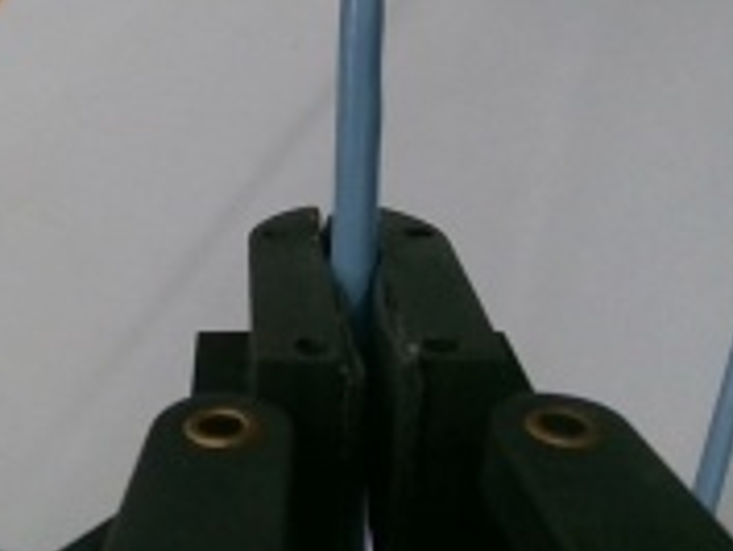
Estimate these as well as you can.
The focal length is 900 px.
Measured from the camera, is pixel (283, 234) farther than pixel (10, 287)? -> No.
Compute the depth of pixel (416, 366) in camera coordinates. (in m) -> 0.079 m.
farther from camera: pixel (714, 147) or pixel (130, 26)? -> Pixel (130, 26).
